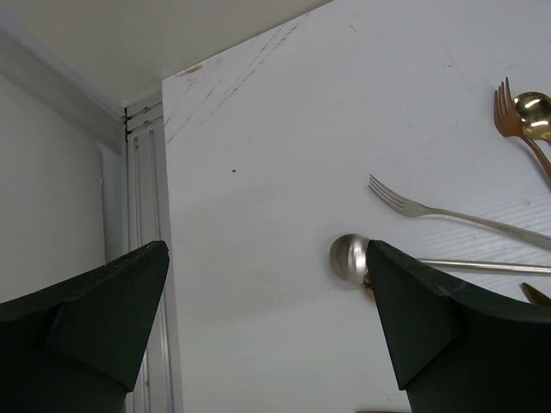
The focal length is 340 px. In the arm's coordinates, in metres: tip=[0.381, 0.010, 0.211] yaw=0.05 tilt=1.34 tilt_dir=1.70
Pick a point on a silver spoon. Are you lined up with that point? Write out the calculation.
Silver spoon: pixel (349, 249)
Spot straight below the gripper: (341, 312)
Gap right in the image ≈ 0.016 m
Gap up in the image ≈ 0.052 m
Image right, in the arm's axes = (cos(yaw), sin(yaw)) = (cos(0.05), sin(0.05)) = (0.999, 0.050)
Image up, in the arm's axes = (-sin(yaw), cos(yaw)) = (-0.050, 0.999)
Move = gap right × image right + gap up × image up = 0.016 × (0.999, 0.050) + 0.052 × (-0.050, 0.999) = (0.013, 0.053) m
New position = tip + move = (0.381, 0.010) + (0.013, 0.053) = (0.394, 0.063) m
Distance to move = √(0.013² + 0.053²) = 0.055 m
Lined up (within 0.02 m)? 0.055 ≥ 0.02, so no
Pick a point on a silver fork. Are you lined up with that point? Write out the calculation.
Silver fork: pixel (406, 206)
Spot straight below the gripper: (341, 312)
Gap right in the image ≈ 0.074 m
Gap up in the image ≈ 0.095 m
Image right, in the arm's axes = (cos(yaw), sin(yaw)) = (cos(0.05), sin(0.05)) = (0.999, 0.050)
Image up, in the arm's axes = (-sin(yaw), cos(yaw)) = (-0.050, 0.999)
Move = gap right × image right + gap up × image up = 0.074 × (0.999, 0.050) + 0.095 × (-0.050, 0.999) = (0.069, 0.099) m
New position = tip + move = (0.381, 0.010) + (0.069, 0.099) = (0.450, 0.109) m
Distance to move = √(0.069² + 0.099²) = 0.121 m
Lined up (within 0.02 m)? 0.121 ≥ 0.02, so no
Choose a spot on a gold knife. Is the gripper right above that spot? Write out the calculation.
Gold knife: pixel (536, 297)
Spot straight below the gripper: (341, 312)
Gap right in the image ≈ 0.159 m
Gap up in the image ≈ 0.002 m
Image right, in the arm's axes = (cos(yaw), sin(yaw)) = (cos(0.05), sin(0.05)) = (0.999, 0.050)
Image up, in the arm's axes = (-sin(yaw), cos(yaw)) = (-0.050, 0.999)
Move = gap right × image right + gap up × image up = 0.159 × (0.999, 0.050) + 0.002 × (-0.050, 0.999) = (0.159, 0.010) m
New position = tip + move = (0.381, 0.010) + (0.159, 0.010) = (0.540, 0.020) m
Distance to move = √(0.159² + 0.010²) = 0.159 m
Lined up (within 0.02 m)? 0.159 ≥ 0.02, so no
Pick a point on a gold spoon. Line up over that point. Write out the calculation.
Gold spoon: pixel (532, 105)
Spot straight below the gripper: (341, 312)
Gap right in the image ≈ 0.198 m
Gap up in the image ≈ 0.169 m
Image right, in the arm's axes = (cos(yaw), sin(yaw)) = (cos(0.05), sin(0.05)) = (0.999, 0.050)
Image up, in the arm's axes = (-sin(yaw), cos(yaw)) = (-0.050, 0.999)
Move = gap right × image right + gap up × image up = 0.198 × (0.999, 0.050) + 0.169 × (-0.050, 0.999) = (0.189, 0.179) m
New position = tip + move = (0.381, 0.010) + (0.189, 0.179) = (0.570, 0.189) m
Distance to move = √(0.189² + 0.179²) = 0.260 m
Already lined up (within 0.02 m)? 0.260 ≥ 0.02, so no
